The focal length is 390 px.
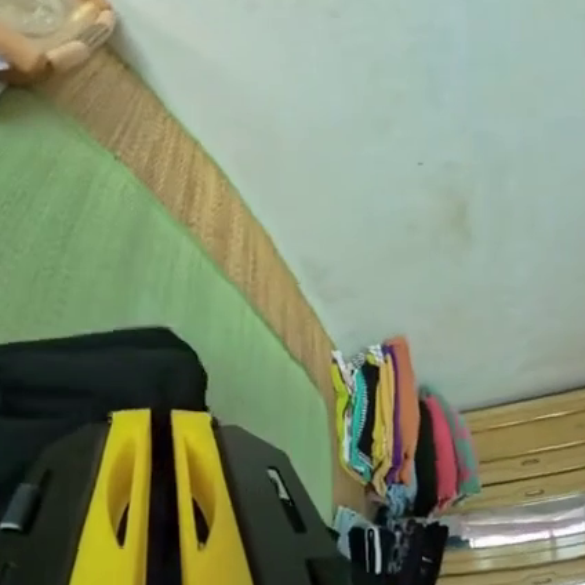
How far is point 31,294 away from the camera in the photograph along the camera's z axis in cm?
29.5

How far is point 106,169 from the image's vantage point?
473 mm

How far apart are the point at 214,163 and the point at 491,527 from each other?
180.7 cm

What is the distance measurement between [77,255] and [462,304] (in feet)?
3.935

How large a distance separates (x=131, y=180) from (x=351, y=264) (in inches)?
28.21

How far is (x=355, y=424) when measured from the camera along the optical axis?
1.128 m

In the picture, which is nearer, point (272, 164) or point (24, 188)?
point (24, 188)

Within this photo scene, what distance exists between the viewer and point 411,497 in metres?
1.329

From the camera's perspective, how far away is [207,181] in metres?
0.765

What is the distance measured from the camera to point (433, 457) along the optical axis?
53.47 inches

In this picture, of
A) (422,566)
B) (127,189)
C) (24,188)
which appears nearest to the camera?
(24,188)

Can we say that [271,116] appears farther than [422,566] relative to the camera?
No

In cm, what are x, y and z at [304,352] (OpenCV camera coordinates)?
(3.1, 15.0, 101.6)

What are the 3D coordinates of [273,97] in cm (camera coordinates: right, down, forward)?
(-1.3, -38.4, 75.6)

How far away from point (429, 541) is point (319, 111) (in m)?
1.311

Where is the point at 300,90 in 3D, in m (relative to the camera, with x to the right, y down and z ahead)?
(0.038, -0.395, 0.753)

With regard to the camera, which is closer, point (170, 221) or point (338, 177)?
point (170, 221)

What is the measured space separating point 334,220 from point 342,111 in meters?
0.283

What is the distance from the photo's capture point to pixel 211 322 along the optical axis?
0.597m

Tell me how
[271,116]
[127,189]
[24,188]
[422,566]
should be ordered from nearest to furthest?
[24,188], [127,189], [271,116], [422,566]

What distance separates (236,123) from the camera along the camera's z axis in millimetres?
788

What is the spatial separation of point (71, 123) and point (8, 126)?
0.107 metres

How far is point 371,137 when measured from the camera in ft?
2.784
